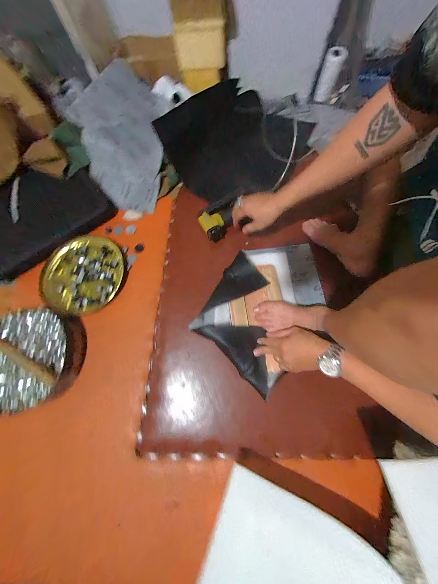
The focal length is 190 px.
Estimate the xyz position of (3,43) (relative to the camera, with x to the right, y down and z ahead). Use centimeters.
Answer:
(-79.5, -91.6, 70.6)

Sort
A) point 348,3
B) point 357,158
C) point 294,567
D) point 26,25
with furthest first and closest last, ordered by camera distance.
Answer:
point 26,25
point 348,3
point 294,567
point 357,158

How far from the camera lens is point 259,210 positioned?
47.7 centimetres

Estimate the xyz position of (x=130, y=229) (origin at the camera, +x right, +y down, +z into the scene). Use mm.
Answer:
(-308, -217, 667)

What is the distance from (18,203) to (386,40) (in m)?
1.394

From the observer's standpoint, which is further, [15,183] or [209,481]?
[15,183]

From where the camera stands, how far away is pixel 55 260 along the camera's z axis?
62.0 centimetres

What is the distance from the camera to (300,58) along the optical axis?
0.647m

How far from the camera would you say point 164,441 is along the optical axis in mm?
468

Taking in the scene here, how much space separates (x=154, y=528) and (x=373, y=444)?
0.497 meters

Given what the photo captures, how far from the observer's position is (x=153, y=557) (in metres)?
0.385

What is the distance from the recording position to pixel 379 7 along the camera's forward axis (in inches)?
24.05

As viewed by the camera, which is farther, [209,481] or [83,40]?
[83,40]

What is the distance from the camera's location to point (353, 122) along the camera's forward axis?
0.307 meters

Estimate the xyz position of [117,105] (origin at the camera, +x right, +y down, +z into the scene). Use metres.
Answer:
(-0.326, -0.600, 0.613)

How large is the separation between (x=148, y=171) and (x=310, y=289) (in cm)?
67.0

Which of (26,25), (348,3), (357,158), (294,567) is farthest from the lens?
(26,25)

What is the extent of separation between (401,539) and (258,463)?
256 mm

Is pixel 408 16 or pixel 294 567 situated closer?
pixel 294 567

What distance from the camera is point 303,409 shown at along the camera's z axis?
523mm

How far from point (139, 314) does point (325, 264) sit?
0.561 meters

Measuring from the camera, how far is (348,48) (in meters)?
0.672

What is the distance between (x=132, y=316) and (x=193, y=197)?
0.455 m
